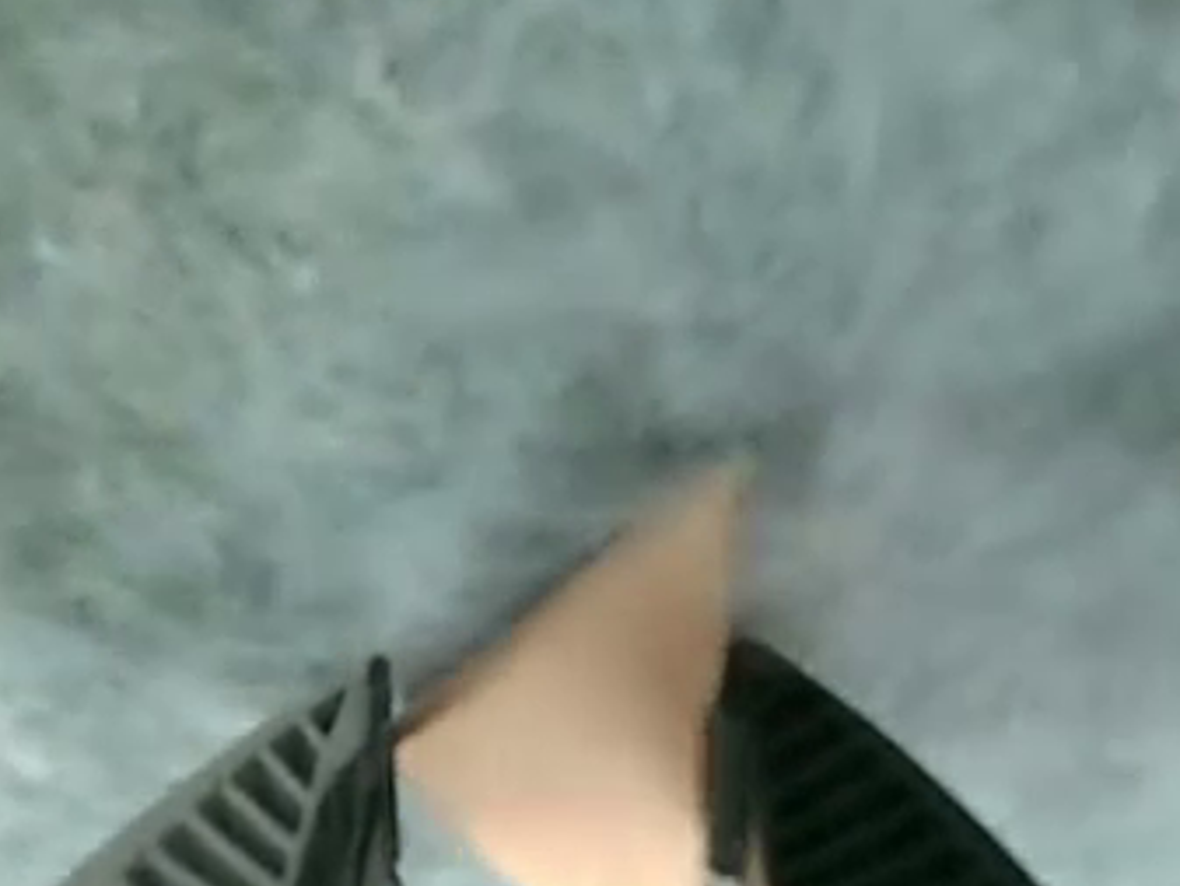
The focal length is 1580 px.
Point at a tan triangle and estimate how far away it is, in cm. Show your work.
Position in the image: (597, 758)
Opposite edges: (402, 733), (705, 761)
Apparent size = √((705 - 402)² + (761 - 733)²) = 304 px
True size ≈ 2.3 cm
Depth = focal length × true size / apparent size = 1580 × 2.3 / 304 = 12.0 cm
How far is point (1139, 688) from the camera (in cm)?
12.7
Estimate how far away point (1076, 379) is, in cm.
11.4
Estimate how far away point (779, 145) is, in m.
0.10
